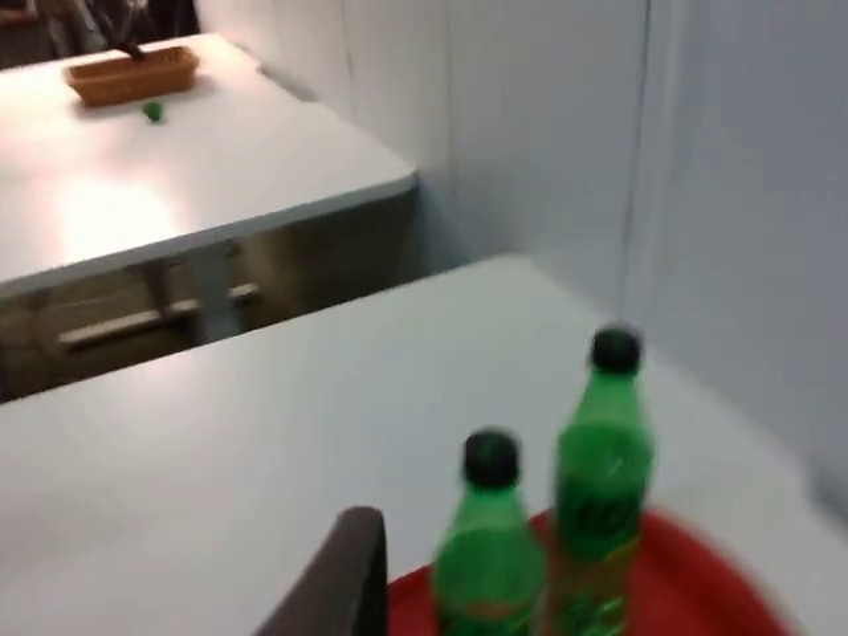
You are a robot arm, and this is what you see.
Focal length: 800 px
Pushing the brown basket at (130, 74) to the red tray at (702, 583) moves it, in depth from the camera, closer
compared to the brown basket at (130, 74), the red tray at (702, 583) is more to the right in this shot.
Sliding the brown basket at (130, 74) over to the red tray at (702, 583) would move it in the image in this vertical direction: down.
